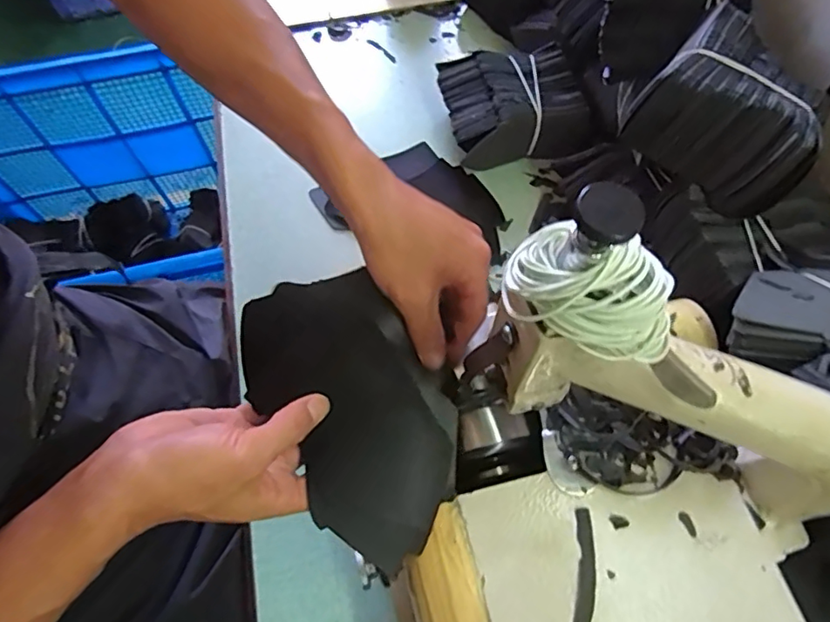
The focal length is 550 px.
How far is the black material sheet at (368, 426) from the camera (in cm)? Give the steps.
Edge pixels: (277, 285), (422, 550)
True size: about 19.6 cm
Size in pixels = sqrt((422 - 277)^2 + (550 - 285)^2) = 302 px
Distance from the camera = focal length * true size / size in pixels = 550 * 19.6 / 302 = 35.7 cm
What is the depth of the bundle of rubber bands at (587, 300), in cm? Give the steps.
Edge pixels: (501, 288), (673, 288)
True size: about 7.0 cm
Size in pixels = 673 - 501 = 172 px
Distance from the camera = focal length * true size / size in pixels = 550 * 7.0 / 172 = 22.4 cm
